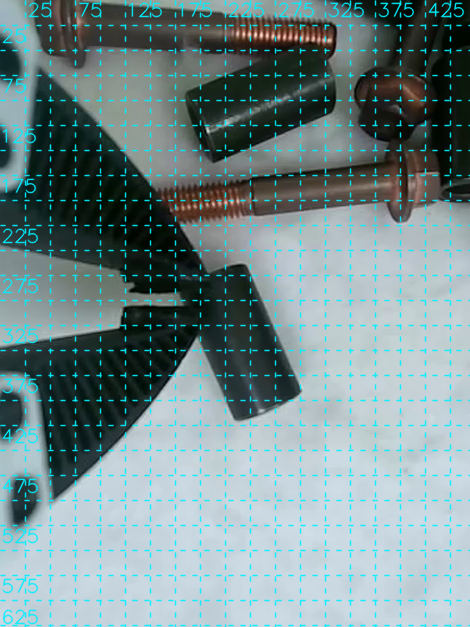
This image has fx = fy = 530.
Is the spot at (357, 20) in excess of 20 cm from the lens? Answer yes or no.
No
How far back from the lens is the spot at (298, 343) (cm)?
Approx. 13.3 cm
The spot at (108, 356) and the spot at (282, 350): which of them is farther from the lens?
The spot at (282, 350)
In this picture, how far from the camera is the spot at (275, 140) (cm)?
Approx. 14.0 cm
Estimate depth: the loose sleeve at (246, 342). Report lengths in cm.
Approx. 12.0 cm
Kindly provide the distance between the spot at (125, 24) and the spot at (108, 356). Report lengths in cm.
Approx. 8.3 cm
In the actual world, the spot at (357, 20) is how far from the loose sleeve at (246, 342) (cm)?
Approx. 9.4 cm
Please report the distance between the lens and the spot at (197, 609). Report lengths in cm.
Approx. 12.3 cm
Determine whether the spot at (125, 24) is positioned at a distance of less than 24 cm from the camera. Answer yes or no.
Yes
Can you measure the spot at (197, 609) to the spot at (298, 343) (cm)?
Approx. 6.7 cm
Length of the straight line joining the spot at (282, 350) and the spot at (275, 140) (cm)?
Approx. 5.5 cm
